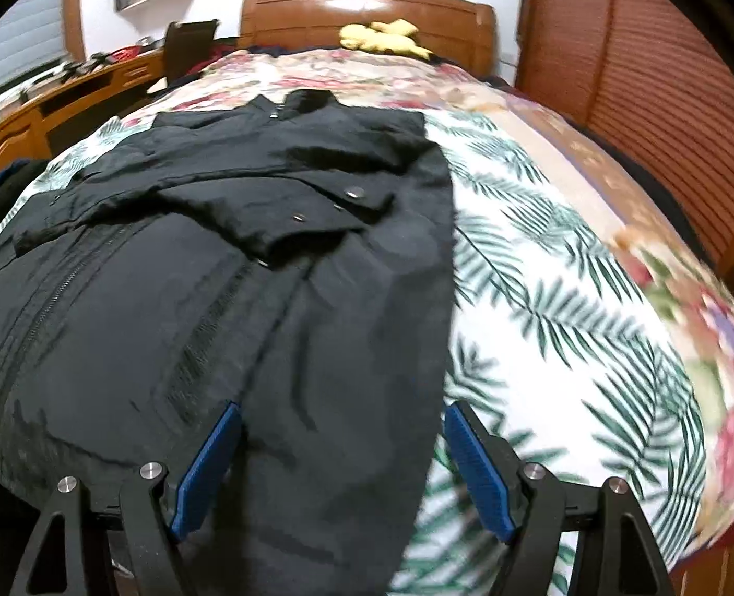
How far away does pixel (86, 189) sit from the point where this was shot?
Approximately 0.218 meters.
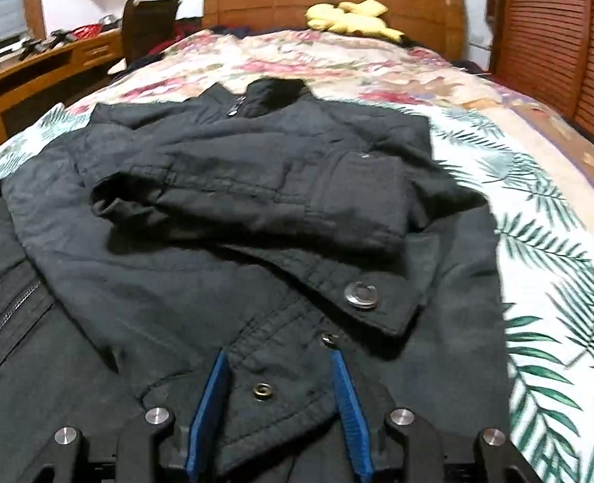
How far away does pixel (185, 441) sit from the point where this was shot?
Approximately 0.062 meters.
